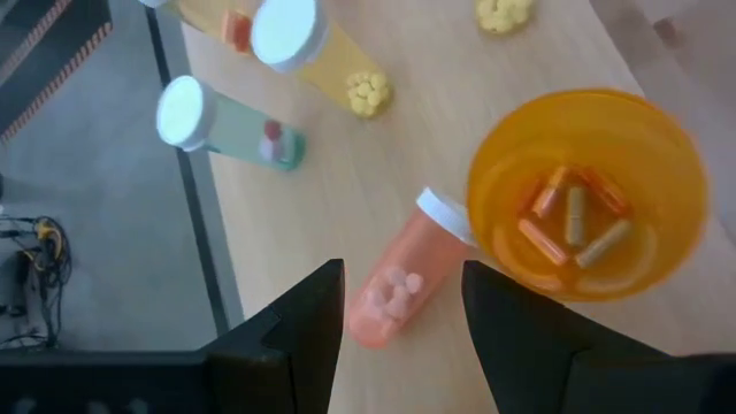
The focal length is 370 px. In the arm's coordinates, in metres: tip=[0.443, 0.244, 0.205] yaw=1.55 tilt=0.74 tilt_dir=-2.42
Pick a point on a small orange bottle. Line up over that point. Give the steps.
Small orange bottle: pixel (397, 292)
Where the gripper would land: (445, 275)
Gap right in the picture ≈ -0.019 m
Gap up in the picture ≈ -0.007 m
Picture right, in the arm's axes = (cos(yaw), sin(yaw)) = (cos(1.55), sin(1.55)) = (0.021, 1.000)
Picture up, in the arm's axes = (-sin(yaw), cos(yaw)) = (-1.000, 0.021)
Move = gap right · picture right + gap up · picture up = -0.019 · (0.021, 1.000) + (-0.007) · (-1.000, 0.021) = (0.007, -0.019) m
Target = tip + move = (0.443, 0.244) + (0.007, -0.019) = (0.450, 0.225) m
Distance to move = √(0.007² + (-0.019)²) = 0.02025 m
Lined up to begin with (within 0.02 m)? 0.02025 ≥ 0.02, so no
